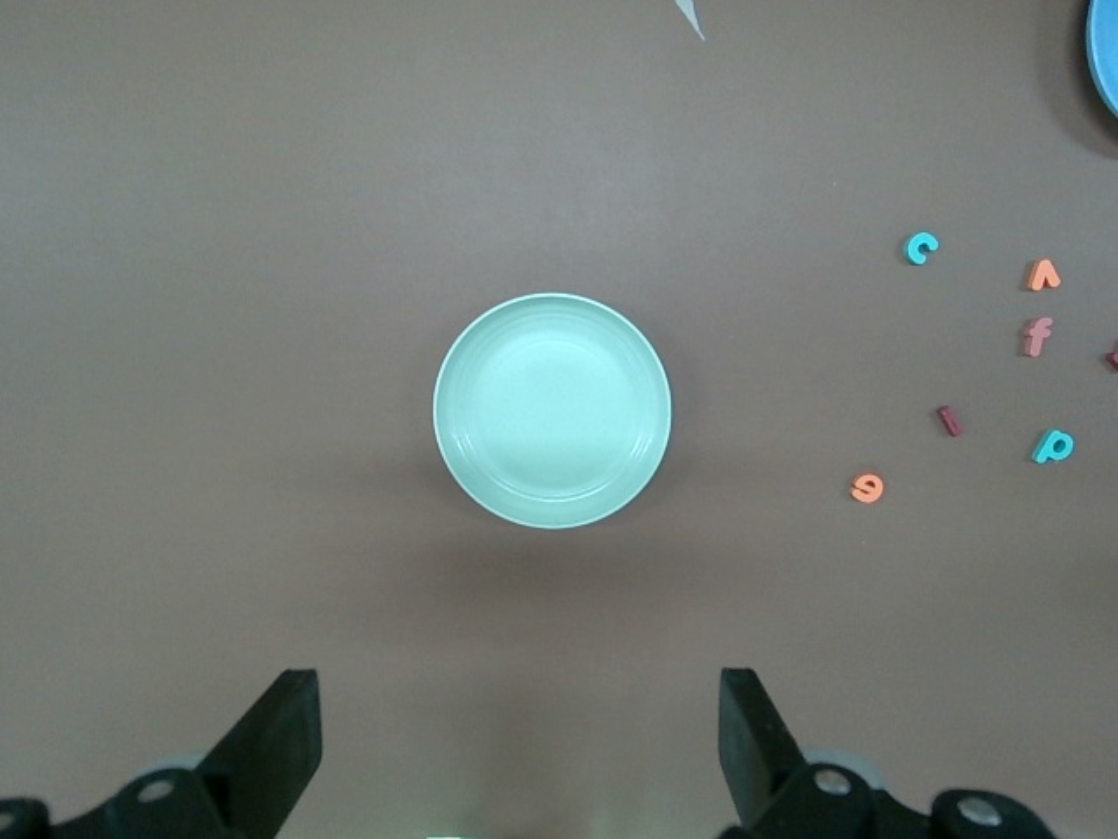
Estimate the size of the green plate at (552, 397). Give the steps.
Real span: about 19.5 cm
Edges: (434, 410), (669, 410)
Apparent span = 669 - 434 = 235 px
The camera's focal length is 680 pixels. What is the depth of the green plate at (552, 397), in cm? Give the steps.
Distance from the camera = focal length * real span / apparent span = 680 * 19.5 / 235 = 56.4 cm
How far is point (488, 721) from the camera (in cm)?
63.6
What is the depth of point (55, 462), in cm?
59.5
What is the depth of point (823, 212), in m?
0.554
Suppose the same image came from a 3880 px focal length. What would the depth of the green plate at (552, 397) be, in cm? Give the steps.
Distance from the camera = focal length * real span / apparent span = 3880 * 19.5 / 235 = 322.0 cm
